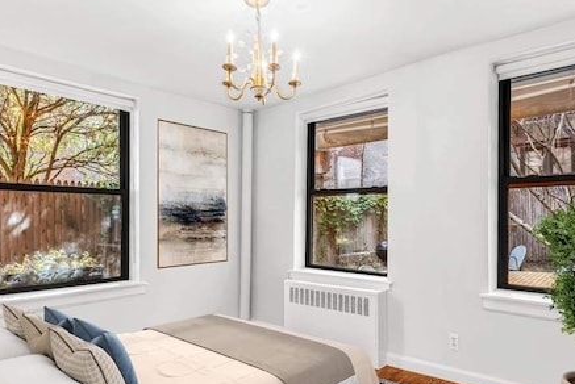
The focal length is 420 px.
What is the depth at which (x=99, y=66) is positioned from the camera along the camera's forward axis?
3.40m

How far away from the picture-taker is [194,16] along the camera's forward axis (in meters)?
2.57

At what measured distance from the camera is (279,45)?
2.92 metres

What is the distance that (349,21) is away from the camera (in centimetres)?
260

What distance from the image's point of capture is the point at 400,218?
10.8 feet

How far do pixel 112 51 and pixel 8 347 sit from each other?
2.11 m

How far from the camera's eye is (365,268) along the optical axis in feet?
12.2

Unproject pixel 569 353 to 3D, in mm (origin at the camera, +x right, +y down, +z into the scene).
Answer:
(1737, 994, 2436)

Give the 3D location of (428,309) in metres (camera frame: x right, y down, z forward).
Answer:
(1.07, 0.90, 3.09)

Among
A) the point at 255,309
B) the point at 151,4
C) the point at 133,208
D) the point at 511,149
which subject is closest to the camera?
the point at 151,4

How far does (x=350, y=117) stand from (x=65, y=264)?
2734mm

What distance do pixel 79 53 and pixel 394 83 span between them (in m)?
2.36

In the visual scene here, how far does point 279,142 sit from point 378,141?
1052 millimetres

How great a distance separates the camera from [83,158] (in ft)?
11.7

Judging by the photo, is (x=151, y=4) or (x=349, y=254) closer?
(x=151, y=4)

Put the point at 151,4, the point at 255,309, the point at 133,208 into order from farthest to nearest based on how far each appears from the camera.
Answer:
the point at 255,309, the point at 133,208, the point at 151,4

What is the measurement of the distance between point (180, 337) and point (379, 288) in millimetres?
1714

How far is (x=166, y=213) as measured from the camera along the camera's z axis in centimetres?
391

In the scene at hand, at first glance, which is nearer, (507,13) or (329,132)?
(507,13)

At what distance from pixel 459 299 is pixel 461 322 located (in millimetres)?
170

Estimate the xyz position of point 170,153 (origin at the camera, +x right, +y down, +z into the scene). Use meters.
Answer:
(-1.06, -0.35, 3.95)

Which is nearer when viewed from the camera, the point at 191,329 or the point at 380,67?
the point at 191,329

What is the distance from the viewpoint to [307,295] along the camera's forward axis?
3.70 meters
